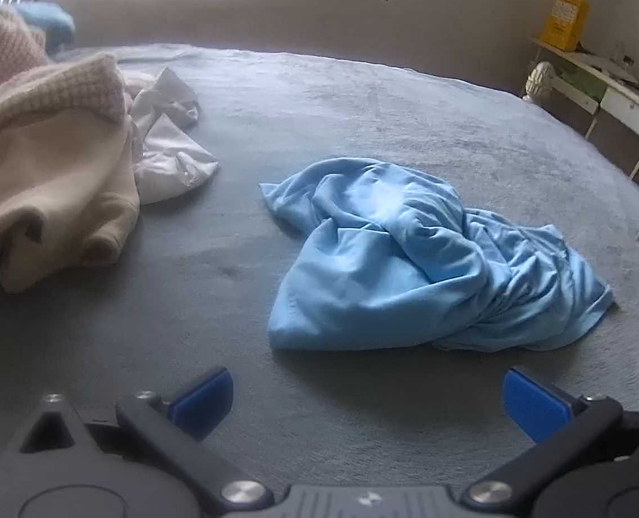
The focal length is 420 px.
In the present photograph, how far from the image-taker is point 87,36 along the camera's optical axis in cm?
132.6

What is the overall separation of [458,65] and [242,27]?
984 millimetres

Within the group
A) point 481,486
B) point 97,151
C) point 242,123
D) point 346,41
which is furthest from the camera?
point 346,41

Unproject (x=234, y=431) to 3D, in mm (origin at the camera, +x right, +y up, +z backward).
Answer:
(-58, -113, -256)

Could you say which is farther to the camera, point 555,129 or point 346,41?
point 346,41

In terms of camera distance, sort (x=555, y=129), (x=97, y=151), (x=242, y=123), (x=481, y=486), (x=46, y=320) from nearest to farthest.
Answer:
(x=481, y=486)
(x=46, y=320)
(x=97, y=151)
(x=242, y=123)
(x=555, y=129)

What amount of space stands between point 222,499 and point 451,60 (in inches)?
78.27

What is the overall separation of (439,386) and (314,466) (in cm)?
12.1

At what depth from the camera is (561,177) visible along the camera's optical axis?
0.677 meters

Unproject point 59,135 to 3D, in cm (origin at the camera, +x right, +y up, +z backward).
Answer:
(-26.8, 12.5, -35.4)

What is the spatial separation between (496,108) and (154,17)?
1326 mm

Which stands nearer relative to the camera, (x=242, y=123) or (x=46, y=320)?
(x=46, y=320)

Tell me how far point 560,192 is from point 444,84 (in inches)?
19.35

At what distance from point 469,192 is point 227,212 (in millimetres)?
334

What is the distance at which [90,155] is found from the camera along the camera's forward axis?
1.201 feet

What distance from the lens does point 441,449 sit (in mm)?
265

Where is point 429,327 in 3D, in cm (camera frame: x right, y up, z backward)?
(8.6, -5.4, -31.7)

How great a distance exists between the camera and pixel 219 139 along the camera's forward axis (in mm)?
540

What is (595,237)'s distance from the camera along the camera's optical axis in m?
0.537

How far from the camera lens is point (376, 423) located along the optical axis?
0.909 feet

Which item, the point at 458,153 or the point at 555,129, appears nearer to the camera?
the point at 458,153

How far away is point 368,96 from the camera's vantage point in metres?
0.771

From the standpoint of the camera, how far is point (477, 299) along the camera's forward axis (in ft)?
1.070
